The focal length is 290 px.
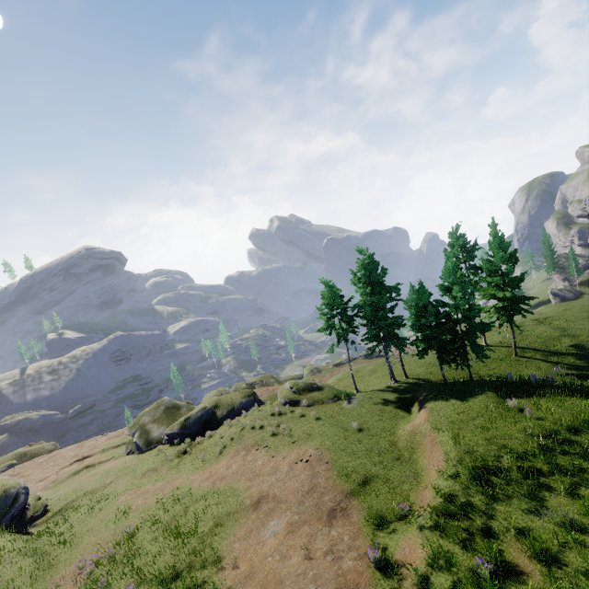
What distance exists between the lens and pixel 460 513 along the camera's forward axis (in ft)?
42.5

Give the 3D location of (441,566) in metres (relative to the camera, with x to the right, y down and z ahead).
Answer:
(5.63, 10.43, 11.30)

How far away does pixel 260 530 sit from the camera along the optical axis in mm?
16406

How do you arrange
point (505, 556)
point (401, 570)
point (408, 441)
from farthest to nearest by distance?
point (408, 441), point (401, 570), point (505, 556)

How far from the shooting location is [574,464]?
13062 millimetres

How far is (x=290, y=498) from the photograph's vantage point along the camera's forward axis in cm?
1802

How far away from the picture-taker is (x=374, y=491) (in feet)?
55.1

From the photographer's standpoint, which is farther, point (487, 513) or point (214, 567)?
point (214, 567)

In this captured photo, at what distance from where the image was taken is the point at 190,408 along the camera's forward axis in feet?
136

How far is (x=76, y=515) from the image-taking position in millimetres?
27078

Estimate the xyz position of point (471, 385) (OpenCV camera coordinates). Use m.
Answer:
(12.80, 6.55, 21.28)

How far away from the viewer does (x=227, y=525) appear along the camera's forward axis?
17.9 metres

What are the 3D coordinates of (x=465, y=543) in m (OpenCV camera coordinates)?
(6.78, 9.89, 11.70)

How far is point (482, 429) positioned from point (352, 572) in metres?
10.3

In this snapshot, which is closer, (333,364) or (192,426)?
(192,426)

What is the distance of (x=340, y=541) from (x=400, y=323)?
17.5 metres

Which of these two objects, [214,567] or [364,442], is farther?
[364,442]

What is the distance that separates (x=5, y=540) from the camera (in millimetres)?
23672

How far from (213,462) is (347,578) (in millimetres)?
17823

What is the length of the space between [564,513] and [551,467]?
2652 mm

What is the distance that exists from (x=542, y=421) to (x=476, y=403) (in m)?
3.57

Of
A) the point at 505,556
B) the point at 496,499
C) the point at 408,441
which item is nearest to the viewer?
the point at 505,556

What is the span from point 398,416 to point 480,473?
9.29m
